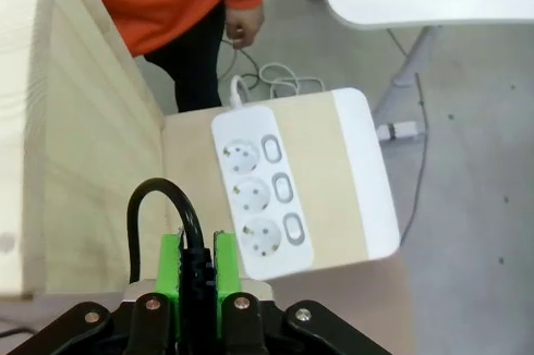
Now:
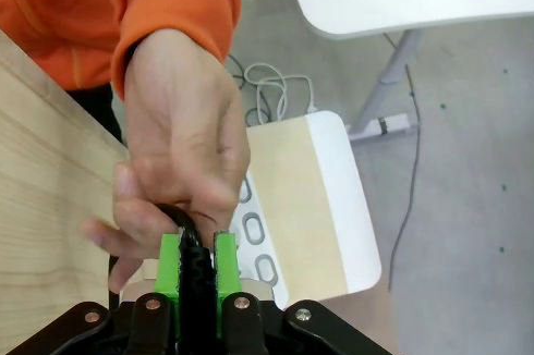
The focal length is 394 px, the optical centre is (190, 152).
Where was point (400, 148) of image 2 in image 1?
[407, 154]
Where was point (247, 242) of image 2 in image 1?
[277, 200]
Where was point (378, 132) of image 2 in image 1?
[387, 137]
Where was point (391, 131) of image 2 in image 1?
[400, 137]
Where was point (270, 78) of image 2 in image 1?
[284, 79]
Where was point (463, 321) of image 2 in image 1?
[461, 328]
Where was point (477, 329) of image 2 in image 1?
[474, 337]
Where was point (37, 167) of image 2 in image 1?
[97, 91]
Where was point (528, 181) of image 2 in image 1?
[529, 194]
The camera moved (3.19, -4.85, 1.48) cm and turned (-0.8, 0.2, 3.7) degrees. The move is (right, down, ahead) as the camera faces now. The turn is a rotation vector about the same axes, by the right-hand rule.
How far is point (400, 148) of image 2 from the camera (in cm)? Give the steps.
Match in image 1: (407, 154)
Lens distortion: too large to triangulate
Depth ≈ 130.2 cm
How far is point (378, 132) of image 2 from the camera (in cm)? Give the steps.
Match in image 1: (387, 137)
Lens distortion: too large to triangulate
Depth ≈ 131.4 cm
